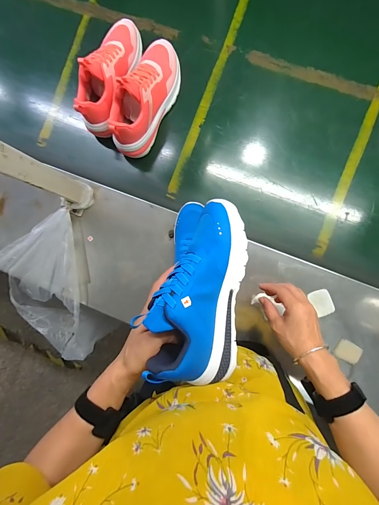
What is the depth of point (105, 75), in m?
0.532
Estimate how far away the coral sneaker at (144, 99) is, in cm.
56.3
